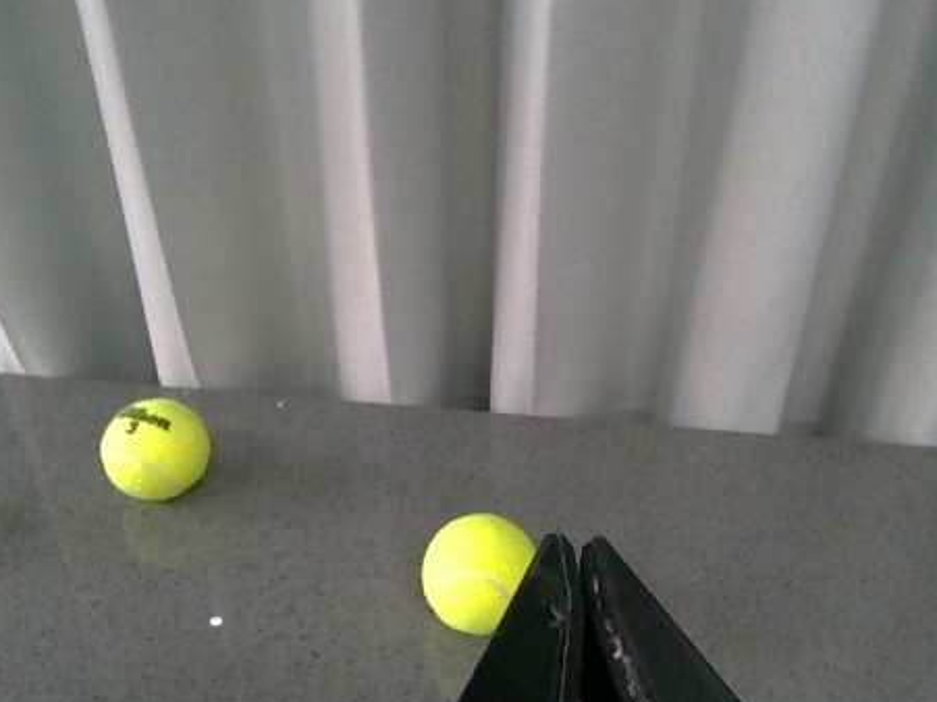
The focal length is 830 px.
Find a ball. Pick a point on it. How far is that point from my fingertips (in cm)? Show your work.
Where the fingertips would meet: pixel (556, 559), depth ≈ 10.0 cm
Ball: pixel (154, 441), depth ≈ 53.1 cm
Ahead = object depth - fingertip depth = 53.1 - 10.0 = 43.1 cm
Right of the fingertips ≈ -22.5 cm
Down from the fingertips ≈ 2.1 cm
Distance = √(ahead² + right² + down²) = √(43.1² + (-22.5)² + 2.1²) = 48.7 cm
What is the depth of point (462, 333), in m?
0.672
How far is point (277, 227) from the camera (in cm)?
64.5
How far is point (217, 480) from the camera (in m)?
0.588
